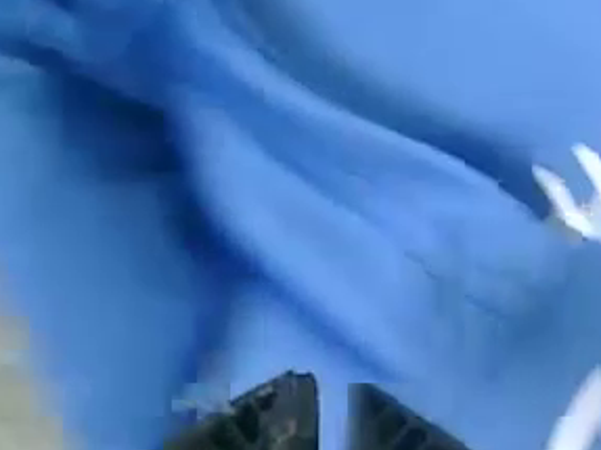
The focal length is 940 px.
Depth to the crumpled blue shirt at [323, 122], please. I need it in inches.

Looks like 7.5 inches.

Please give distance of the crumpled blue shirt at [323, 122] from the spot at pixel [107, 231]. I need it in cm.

About 5.1 centimeters.

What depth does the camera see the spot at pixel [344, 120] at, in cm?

Roughly 19.0 centimeters from the viewpoint.

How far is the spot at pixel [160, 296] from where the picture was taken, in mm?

Somewhere near 205 millimeters.

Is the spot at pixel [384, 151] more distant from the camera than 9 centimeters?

Yes

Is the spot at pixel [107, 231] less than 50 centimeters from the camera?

Yes

